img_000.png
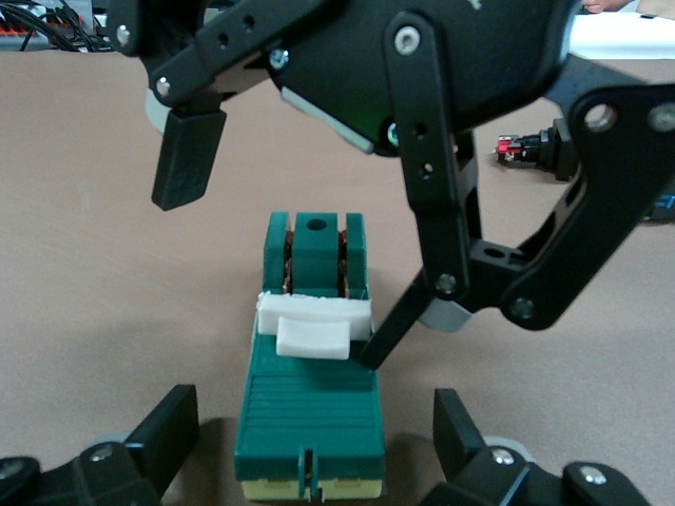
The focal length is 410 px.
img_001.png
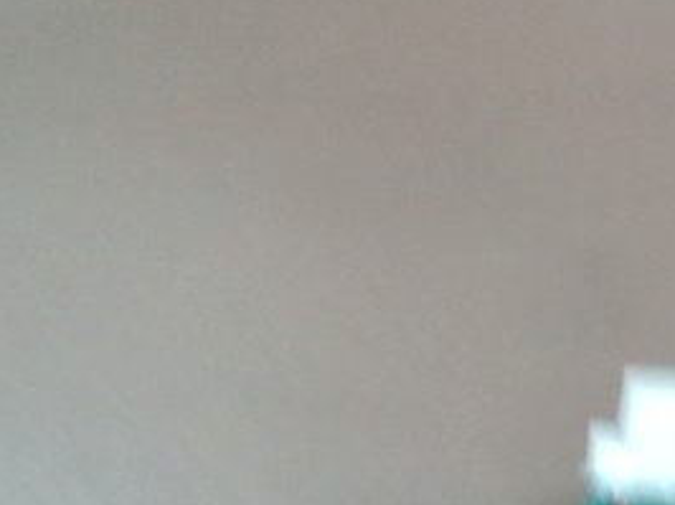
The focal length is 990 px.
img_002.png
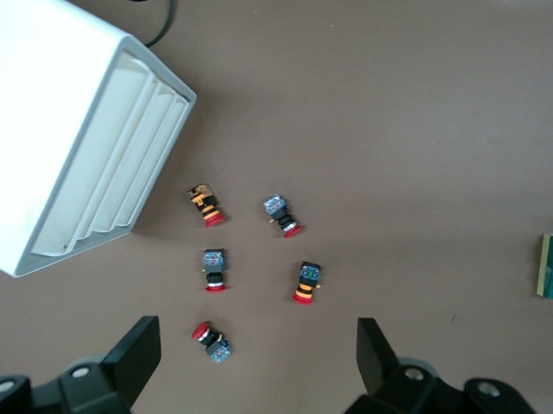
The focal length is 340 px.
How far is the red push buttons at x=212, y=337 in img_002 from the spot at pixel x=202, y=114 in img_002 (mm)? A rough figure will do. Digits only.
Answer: 424
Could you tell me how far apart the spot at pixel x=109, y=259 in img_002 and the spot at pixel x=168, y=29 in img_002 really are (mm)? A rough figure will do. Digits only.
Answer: 440
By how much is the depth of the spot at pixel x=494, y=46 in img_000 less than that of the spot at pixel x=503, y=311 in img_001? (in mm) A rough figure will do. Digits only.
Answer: 242
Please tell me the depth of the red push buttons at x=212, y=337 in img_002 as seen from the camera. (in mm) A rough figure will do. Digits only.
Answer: 645
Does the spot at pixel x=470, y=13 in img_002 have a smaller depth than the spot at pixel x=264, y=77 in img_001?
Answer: no
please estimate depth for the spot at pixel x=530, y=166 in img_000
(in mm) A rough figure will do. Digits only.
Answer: 332
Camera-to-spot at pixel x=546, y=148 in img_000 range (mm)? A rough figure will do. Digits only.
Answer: 321
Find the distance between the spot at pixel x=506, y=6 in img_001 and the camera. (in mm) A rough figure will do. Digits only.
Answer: 401
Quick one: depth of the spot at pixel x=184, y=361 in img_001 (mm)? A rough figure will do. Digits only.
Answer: 356
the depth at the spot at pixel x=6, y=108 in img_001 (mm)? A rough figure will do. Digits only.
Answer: 461
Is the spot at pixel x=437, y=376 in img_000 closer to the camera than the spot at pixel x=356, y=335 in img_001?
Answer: yes
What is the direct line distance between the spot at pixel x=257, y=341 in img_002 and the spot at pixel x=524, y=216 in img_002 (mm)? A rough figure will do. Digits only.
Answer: 572
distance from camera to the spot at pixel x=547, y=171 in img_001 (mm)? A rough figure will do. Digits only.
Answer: 351
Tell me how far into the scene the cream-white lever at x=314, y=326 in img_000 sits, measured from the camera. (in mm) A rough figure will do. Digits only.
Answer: 130
